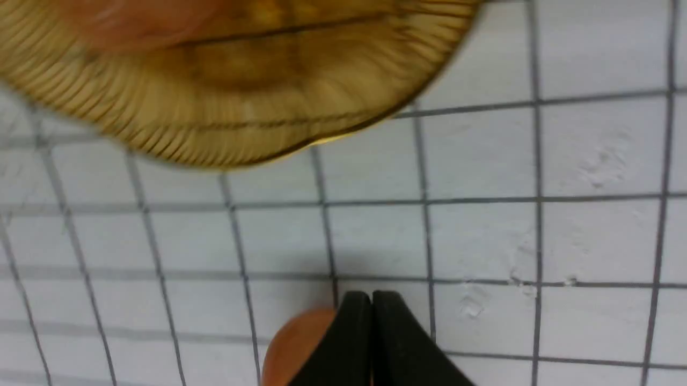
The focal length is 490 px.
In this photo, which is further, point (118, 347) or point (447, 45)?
point (118, 347)

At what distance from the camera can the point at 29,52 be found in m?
0.20

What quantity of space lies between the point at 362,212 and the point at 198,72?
93 mm

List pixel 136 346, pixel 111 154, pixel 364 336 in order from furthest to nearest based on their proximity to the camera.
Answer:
pixel 136 346
pixel 111 154
pixel 364 336

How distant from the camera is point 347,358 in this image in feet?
0.28

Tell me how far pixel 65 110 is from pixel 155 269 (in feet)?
0.31

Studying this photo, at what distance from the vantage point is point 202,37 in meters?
0.20

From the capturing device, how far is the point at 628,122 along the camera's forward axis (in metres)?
0.18

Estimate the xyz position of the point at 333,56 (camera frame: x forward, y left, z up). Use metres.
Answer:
(0.189, 0.008, 0.056)

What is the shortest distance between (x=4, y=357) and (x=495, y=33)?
338mm

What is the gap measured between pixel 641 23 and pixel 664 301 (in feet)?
0.38

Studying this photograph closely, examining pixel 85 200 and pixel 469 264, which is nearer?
pixel 469 264

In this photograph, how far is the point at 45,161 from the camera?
244 millimetres

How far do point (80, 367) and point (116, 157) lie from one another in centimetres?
14.2

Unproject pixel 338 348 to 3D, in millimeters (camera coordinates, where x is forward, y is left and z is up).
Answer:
(88, 3, -26)

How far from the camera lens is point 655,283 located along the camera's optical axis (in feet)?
0.67

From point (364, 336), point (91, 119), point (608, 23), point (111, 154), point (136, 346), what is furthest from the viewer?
point (136, 346)

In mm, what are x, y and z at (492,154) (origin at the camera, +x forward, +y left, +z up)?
(199, -57, 19)

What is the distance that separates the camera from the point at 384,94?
185 millimetres

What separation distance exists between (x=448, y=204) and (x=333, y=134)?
0.06 meters

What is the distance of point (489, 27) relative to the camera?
0.18m

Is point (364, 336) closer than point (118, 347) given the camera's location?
Yes

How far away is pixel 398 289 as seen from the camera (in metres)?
0.23
